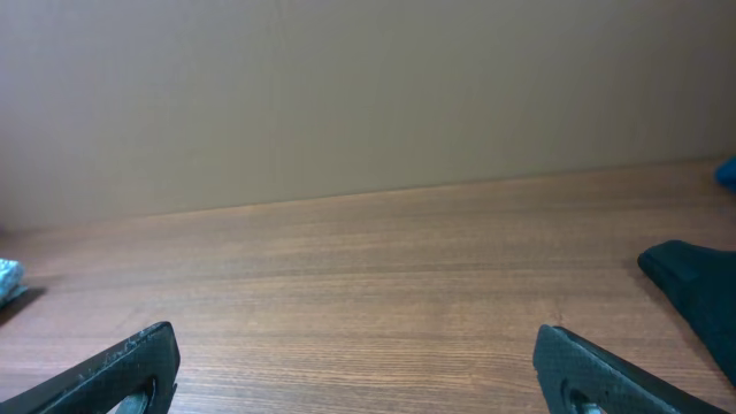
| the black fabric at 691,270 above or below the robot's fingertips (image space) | above |
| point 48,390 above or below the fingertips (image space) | below |
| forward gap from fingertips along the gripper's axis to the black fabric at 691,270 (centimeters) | 19 |
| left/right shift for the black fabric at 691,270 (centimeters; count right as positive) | +27 |
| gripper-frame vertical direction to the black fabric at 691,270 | down |
